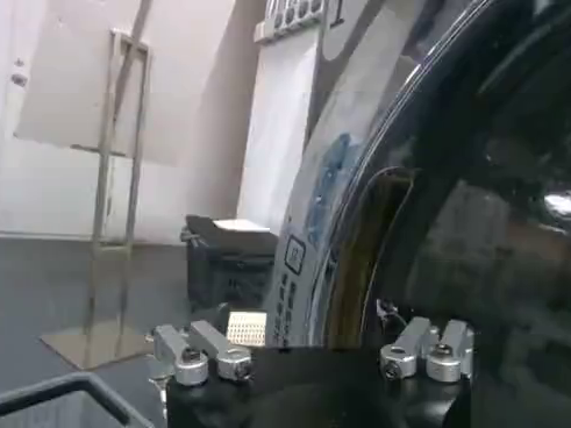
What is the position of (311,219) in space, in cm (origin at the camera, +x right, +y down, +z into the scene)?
(1.7, 0.3, 25.2)

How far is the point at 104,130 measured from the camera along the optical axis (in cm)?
132.0

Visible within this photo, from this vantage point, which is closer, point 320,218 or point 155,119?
point 320,218

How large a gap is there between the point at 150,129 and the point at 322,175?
1.36 m

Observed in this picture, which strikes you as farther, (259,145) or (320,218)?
(259,145)

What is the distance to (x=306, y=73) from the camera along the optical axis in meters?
1.74

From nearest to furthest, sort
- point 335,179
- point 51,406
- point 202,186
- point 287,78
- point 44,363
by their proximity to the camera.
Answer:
point 335,179 → point 51,406 → point 44,363 → point 287,78 → point 202,186

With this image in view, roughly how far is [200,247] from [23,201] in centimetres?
182.9

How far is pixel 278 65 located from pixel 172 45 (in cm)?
66.1

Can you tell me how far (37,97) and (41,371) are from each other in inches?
32.25

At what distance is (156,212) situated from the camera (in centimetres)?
303.0

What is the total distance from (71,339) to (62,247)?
170.4 cm

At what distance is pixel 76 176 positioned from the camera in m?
2.86

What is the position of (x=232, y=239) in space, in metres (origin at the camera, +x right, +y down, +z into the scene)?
(-0.239, 0.112, 1.732)

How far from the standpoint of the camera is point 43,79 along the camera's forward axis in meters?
1.13

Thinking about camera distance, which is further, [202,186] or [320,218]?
[202,186]

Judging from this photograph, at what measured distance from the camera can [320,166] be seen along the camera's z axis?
0.25m

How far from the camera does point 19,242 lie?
270.9 centimetres

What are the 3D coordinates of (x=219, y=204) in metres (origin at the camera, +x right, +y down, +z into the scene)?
(-0.563, -0.083, 3.291)

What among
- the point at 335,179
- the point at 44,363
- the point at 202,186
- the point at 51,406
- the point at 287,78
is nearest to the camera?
the point at 335,179

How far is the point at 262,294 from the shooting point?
1.83 meters

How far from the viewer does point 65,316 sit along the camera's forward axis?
1584mm

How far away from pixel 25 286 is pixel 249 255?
3.692ft
